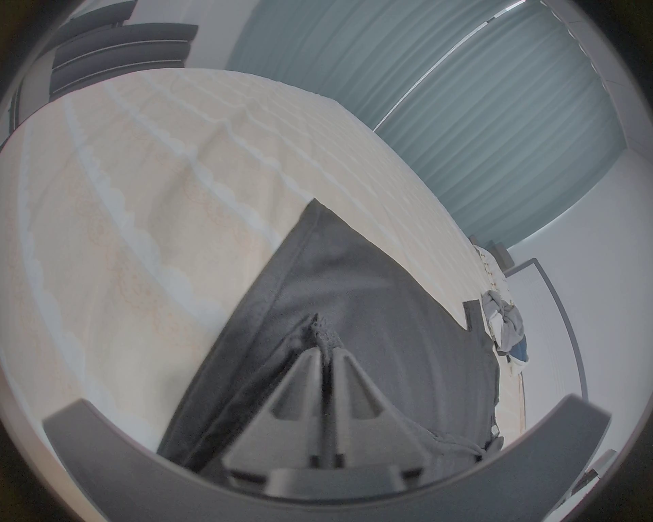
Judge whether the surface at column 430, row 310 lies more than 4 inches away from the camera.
Yes.
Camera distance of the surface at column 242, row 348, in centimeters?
Approximately 8.6 centimeters.
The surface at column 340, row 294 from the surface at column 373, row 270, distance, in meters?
About 0.064 meters apart.
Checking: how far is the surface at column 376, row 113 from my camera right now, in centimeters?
Close to 109.5 centimeters.
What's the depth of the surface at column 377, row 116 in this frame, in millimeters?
About 1110 millimeters from the camera.
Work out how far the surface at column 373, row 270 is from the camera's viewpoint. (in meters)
About 0.188 meters.
